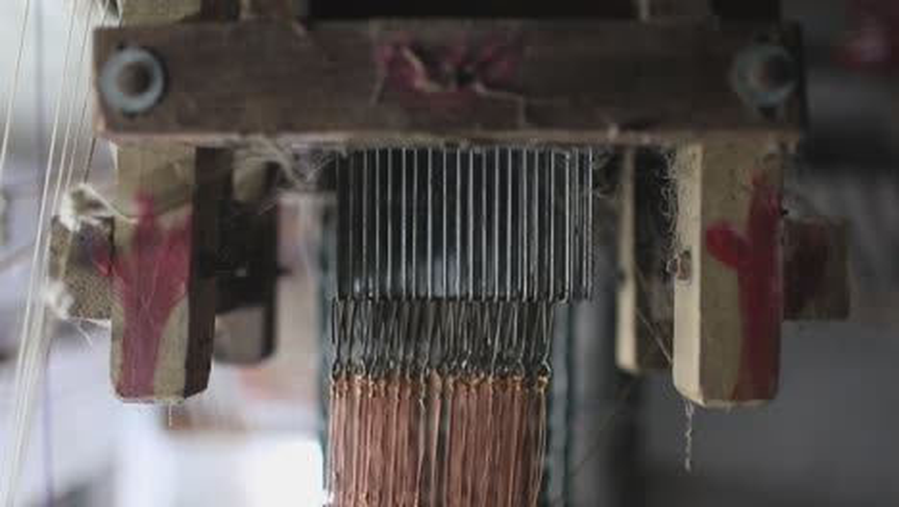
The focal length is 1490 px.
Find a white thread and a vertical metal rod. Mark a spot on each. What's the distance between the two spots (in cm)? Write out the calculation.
White thread: pixel (688, 434), depth ≈ 62.8 cm
Vertical metal rod: pixel (534, 223), depth ≈ 63.3 cm
Gap across the image ≈ 11.0 cm
Depth gap = 63.3 - 62.8 = 0.5 cm
Straight-line distance = √(gap across the image² + depth gap²) = √(11.0² + 0.5²) = 11.0 cm
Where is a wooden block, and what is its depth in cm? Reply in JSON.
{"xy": [440, 83], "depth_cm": 53.8}
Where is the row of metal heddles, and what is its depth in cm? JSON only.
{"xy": [465, 223], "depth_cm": 63.7}
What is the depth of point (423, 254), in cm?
63.5
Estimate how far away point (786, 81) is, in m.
0.533
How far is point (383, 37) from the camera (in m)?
0.542
